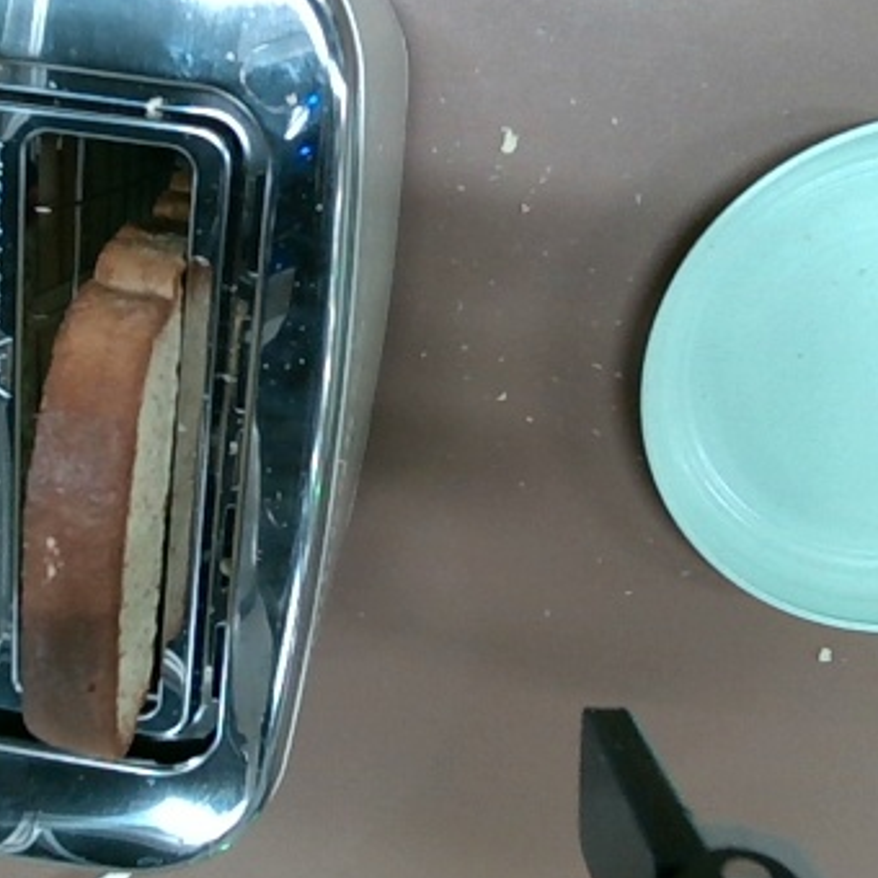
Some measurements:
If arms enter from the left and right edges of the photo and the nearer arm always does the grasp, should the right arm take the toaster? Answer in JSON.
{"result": "no"}
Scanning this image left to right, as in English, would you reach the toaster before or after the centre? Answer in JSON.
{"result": "before"}
